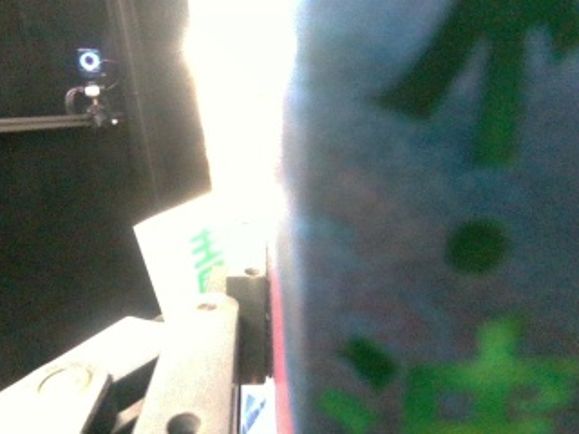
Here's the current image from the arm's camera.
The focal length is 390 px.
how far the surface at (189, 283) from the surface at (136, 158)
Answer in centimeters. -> 140.7
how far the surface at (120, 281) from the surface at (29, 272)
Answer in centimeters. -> 34.7
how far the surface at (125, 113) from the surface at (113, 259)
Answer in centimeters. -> 56.4
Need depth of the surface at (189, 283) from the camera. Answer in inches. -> 9.7
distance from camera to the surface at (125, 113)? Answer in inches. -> 57.5
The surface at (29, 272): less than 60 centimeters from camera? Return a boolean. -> false
